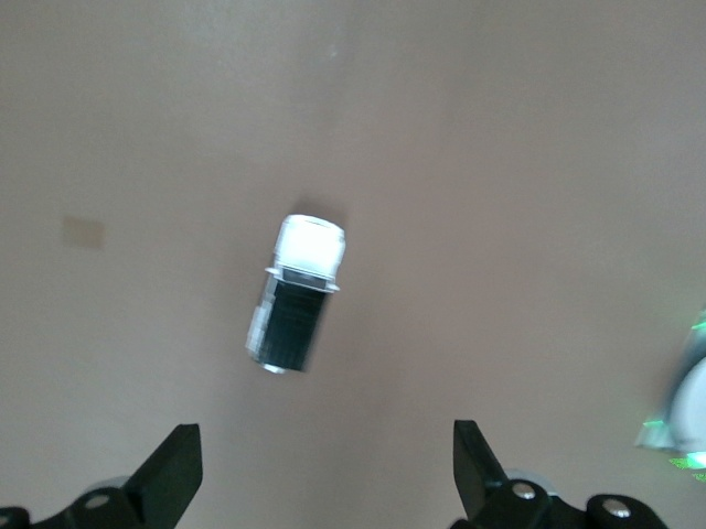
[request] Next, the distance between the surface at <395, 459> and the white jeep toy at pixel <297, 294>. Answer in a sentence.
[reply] The distance of the surface at <395, 459> from the white jeep toy at pixel <297, 294> is about 22.5 cm.
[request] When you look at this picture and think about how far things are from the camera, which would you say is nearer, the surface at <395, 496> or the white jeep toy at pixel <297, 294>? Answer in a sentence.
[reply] In this photo, of the surface at <395, 496> and the white jeep toy at pixel <297, 294>, the one closer to the camera is the white jeep toy at pixel <297, 294>.
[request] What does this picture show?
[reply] A small white and black toy vehicle sits on a plain greyish-beige surface, with black gripper fingers at the bottom and part of a shiny, rounded object at the right edge.
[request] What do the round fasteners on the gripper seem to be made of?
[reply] Metal
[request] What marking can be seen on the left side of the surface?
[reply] A faint tan, roughly rectangular patch
